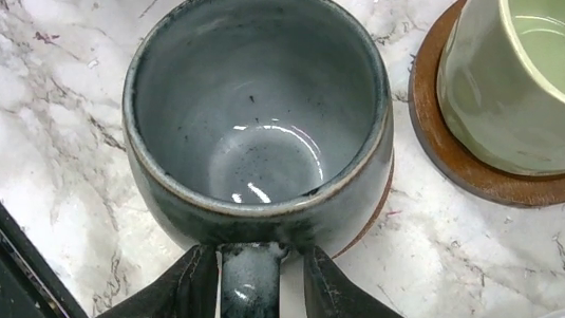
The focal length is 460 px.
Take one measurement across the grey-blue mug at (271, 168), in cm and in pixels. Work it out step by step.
Actual size ≈ 8.0 cm
Endpoints: (160, 223), (391, 110)
Size in pixels = √((391 − 160)² + (223 − 110)²) = 257 px
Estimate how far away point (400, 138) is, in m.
0.226
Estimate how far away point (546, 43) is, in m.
0.211
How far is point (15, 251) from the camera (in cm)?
24.1
